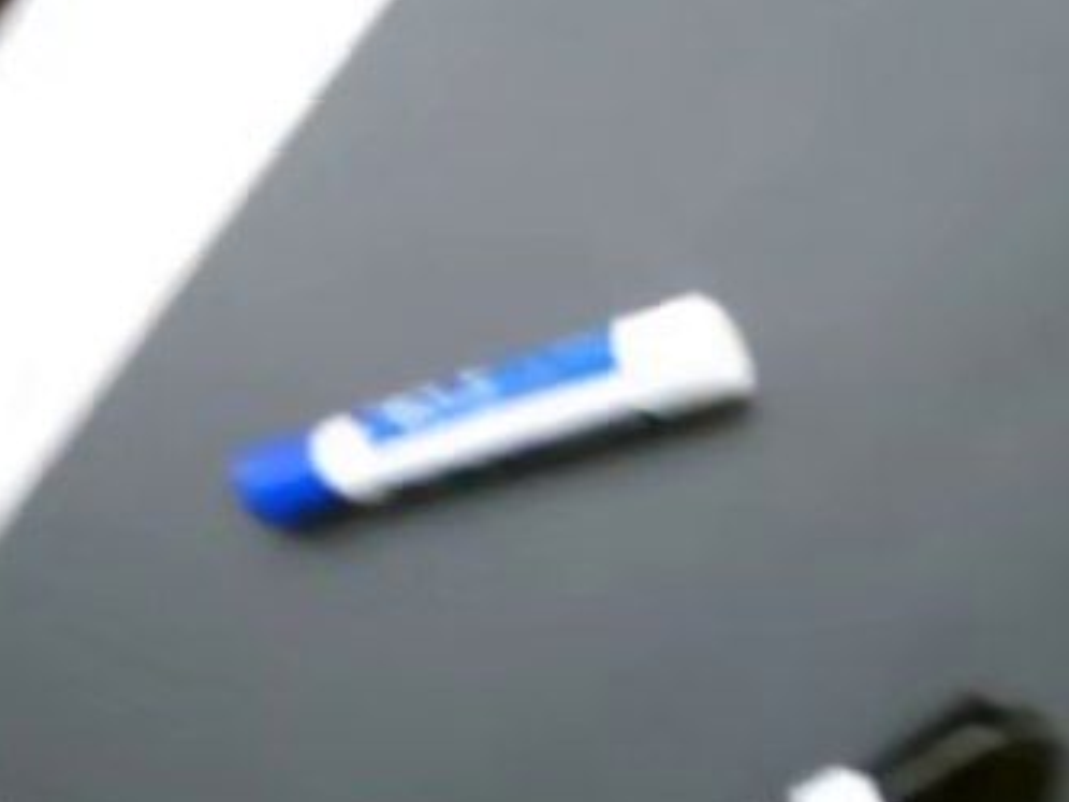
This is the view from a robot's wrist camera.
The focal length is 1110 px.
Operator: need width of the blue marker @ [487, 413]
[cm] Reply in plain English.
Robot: In reality, the blue marker @ [487, 413] is 2.1 cm wide.
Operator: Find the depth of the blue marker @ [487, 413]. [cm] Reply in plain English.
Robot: In camera coordinates, the blue marker @ [487, 413] has a depth of 23.8 cm.
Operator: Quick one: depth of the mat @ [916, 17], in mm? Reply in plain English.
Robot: Looking through the camera, the mat @ [916, 17] is about 214 mm away.
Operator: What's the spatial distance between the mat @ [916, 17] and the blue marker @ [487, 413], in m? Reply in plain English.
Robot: The vector from the mat @ [916, 17] to the blue marker @ [487, 413] has a length of 0.114 m.
